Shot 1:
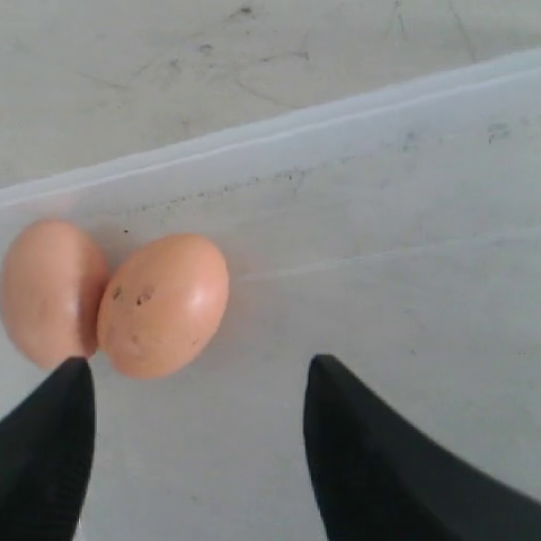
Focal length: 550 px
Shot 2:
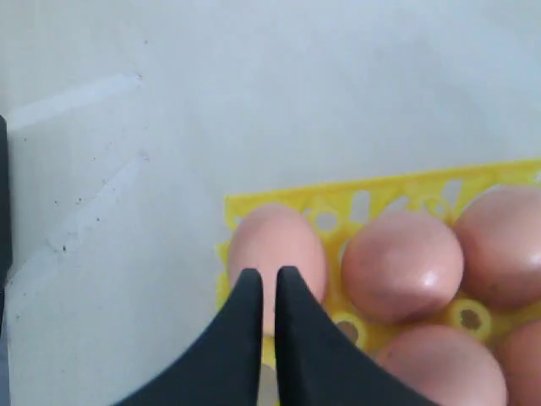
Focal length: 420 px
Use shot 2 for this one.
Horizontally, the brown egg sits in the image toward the right.
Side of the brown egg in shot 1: left.
